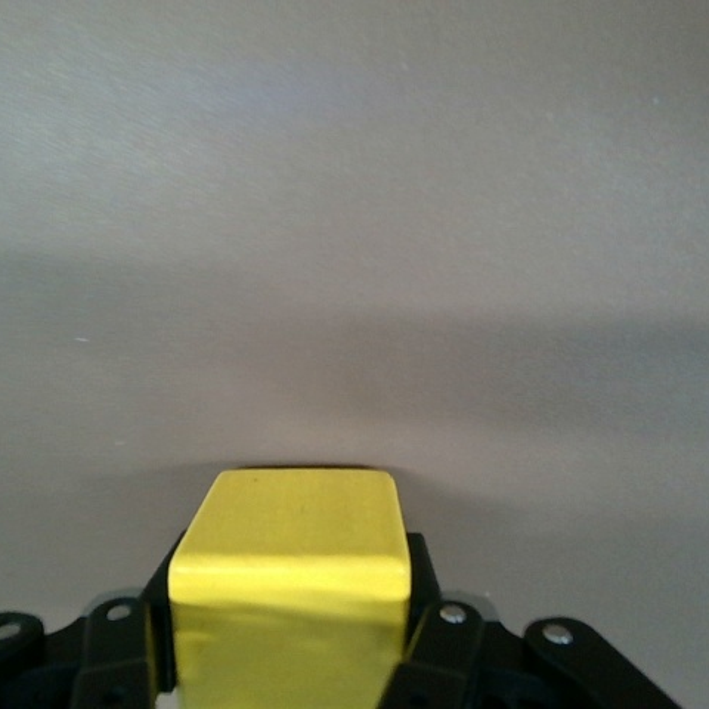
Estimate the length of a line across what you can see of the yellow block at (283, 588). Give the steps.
Real span ≈ 4.9 cm
Opposite edges: (169, 588), (408, 588)
Apparent span = 408 − 169 = 239 px
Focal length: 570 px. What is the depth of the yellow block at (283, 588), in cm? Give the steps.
Distance = focal length × real span ÷ apparent span = 570 × 4.9 ÷ 239 = 11.7 cm
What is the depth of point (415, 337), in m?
0.159
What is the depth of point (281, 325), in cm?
15.9
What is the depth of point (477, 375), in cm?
16.1
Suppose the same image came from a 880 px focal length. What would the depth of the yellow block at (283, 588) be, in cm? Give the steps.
Distance = focal length × real span ÷ apparent span = 880 × 4.9 ÷ 239 = 18.0 cm
